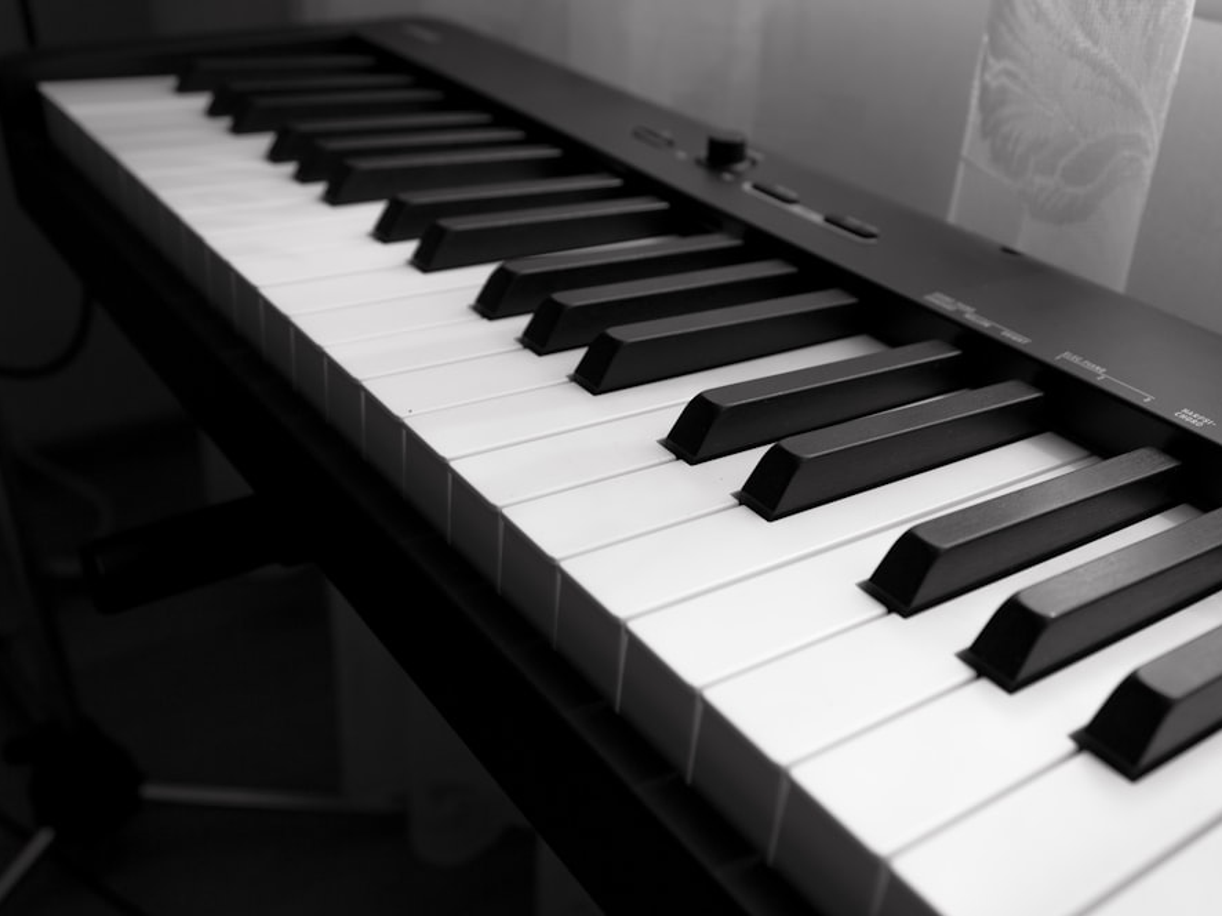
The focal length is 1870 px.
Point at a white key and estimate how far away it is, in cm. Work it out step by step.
Position in the image: (756, 546)
Edge pixels: (562, 617), (1066, 443)
Size in pixels = √((1066 - 562)² + (617 - 443)²) = 533 px
Physical size ≈ 11.3 cm
Depth = focal length · physical size / size in pixels = 1870 · 11.3 / 533 = 39.6 cm
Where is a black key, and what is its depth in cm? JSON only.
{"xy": [1123, 593], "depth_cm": 37.7}
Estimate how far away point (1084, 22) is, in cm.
53.1
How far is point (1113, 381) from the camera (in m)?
0.453
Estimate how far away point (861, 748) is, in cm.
34.5
